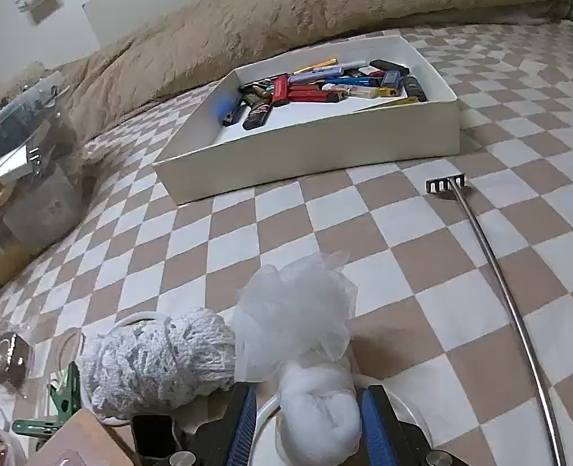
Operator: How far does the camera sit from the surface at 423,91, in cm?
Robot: Roughly 36.2 centimetres.
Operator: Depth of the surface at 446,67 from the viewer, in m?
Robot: Estimated at 0.432 metres.
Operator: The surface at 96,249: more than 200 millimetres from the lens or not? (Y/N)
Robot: Y
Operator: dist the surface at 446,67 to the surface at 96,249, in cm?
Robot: roughly 50.9 centimetres
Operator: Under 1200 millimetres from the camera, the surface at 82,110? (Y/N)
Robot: Y
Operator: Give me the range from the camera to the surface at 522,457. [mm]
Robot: Roughly 88 millimetres.
